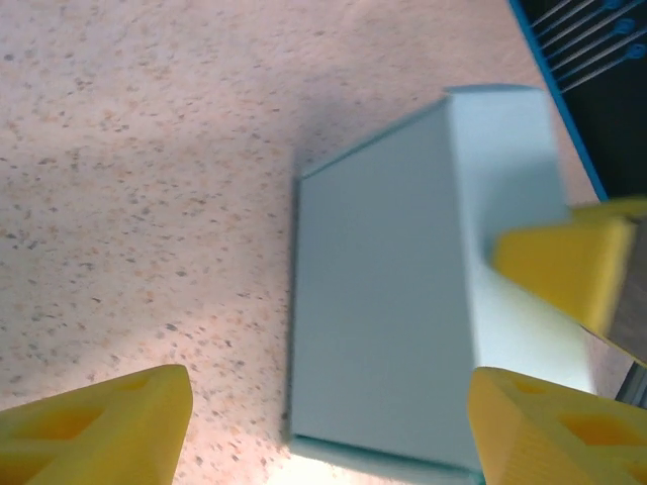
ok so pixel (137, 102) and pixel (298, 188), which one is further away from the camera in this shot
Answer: Pixel (298, 188).
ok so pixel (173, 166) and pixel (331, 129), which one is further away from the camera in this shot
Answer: Pixel (331, 129).
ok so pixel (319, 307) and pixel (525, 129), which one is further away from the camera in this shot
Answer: Pixel (319, 307).
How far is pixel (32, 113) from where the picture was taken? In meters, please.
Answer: 0.177 m.
